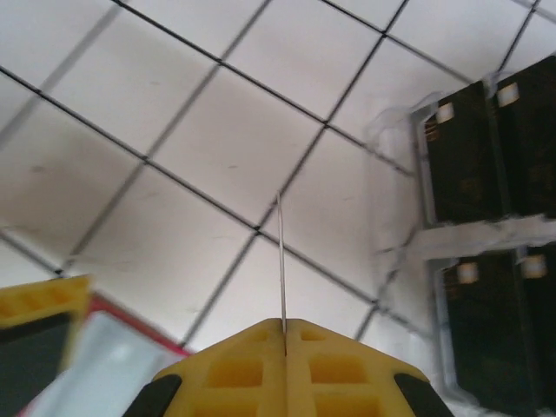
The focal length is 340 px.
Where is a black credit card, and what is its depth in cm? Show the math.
Position in the image: (526, 95)
Endpoints: (524, 69), (524, 215)
Size in pixels = 215 − 69 = 146 px
Real size ≈ 8.3 cm
Depth = focal length × real size / size in pixels = 340 × 8.3 / 146 = 19.3 cm
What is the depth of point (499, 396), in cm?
18.7
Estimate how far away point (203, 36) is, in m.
0.28
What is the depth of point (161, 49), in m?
0.28
